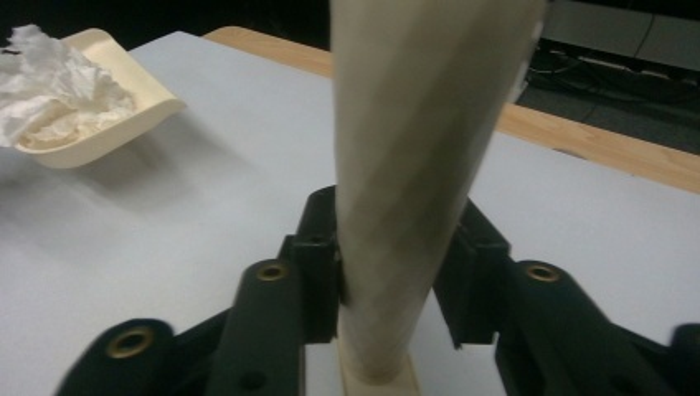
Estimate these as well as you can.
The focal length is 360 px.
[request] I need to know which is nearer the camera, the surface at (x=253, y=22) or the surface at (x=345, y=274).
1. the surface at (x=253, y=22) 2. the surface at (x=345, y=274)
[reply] 2.
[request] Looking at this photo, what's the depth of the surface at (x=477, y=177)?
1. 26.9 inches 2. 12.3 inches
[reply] 2.
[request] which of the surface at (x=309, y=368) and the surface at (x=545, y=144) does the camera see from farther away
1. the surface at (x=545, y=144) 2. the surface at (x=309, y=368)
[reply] 1.
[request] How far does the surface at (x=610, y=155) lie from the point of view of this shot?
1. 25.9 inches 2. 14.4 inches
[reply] 2.
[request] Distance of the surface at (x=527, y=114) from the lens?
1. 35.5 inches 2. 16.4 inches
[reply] 2.
